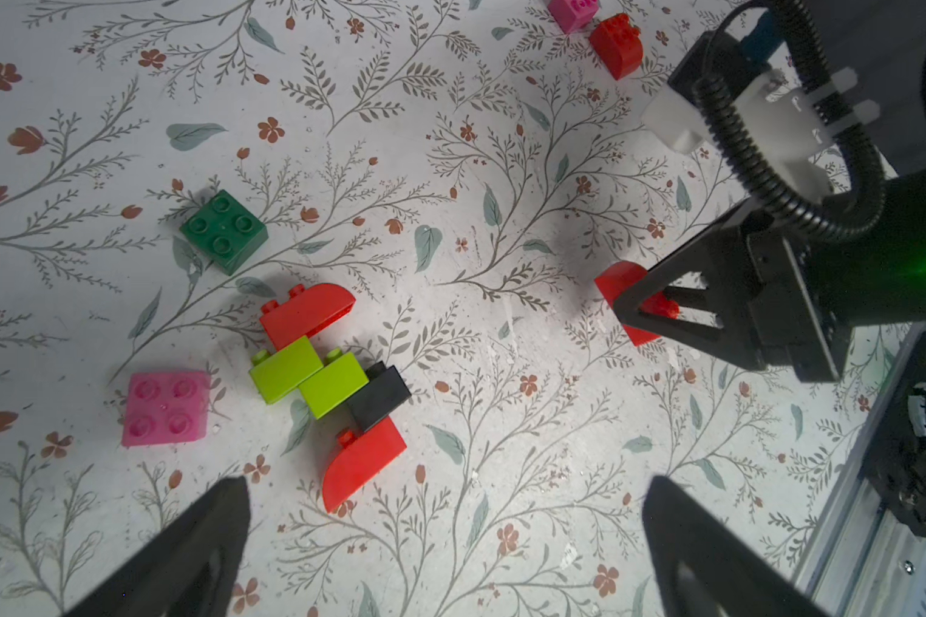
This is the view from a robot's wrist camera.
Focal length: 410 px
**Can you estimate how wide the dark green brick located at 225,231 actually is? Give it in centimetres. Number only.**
3.6

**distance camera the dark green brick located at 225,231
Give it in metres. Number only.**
0.227

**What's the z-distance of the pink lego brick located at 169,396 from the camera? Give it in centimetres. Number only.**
20.0

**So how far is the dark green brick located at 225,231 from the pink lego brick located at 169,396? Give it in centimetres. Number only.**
8.4

